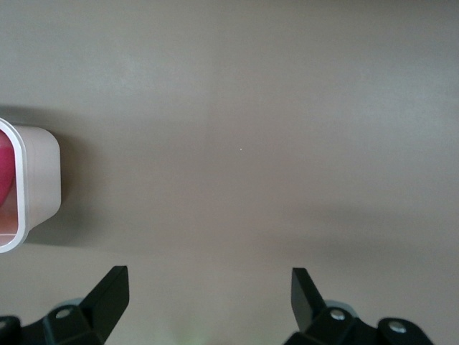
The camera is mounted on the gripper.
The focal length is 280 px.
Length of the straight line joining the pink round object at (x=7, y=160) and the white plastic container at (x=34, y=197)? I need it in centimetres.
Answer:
8.7
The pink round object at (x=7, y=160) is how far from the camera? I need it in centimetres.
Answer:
49.5
